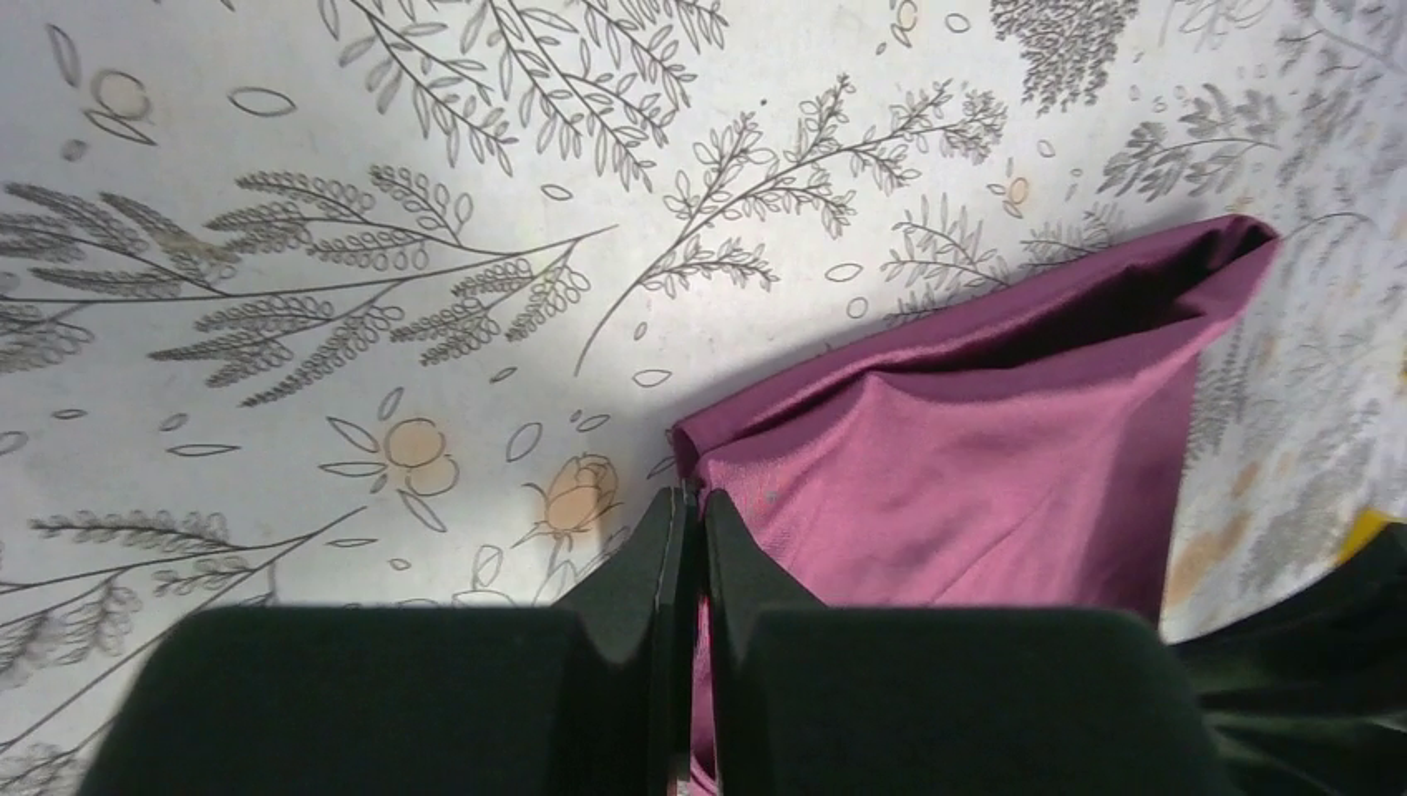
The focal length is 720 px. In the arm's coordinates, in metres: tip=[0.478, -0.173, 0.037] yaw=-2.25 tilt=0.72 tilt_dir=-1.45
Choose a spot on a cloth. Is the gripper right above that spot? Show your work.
Cloth: pixel (944, 468)
Where the gripper would land: (651, 458)
Offset right in the image ≈ 0.095 m
Offset up in the image ≈ -0.024 m
Image right, in the arm's axes = (cos(yaw), sin(yaw)) = (cos(-2.25), sin(-2.25)) = (-0.628, -0.778)
Image up, in the arm's axes = (-sin(yaw), cos(yaw)) = (0.778, -0.628)
Move = offset right · image right + offset up · image up = 0.095 · (-0.628, -0.778) + (-0.024) · (0.778, -0.628) = (-0.078, -0.059) m
New position = tip + move = (0.478, -0.173) + (-0.078, -0.059) = (0.400, -0.232) m
Distance to move = √((-0.078)² + (-0.059)²) = 0.098 m
Lined up (within 0.02 m)? 0.098 ≥ 0.02, so no
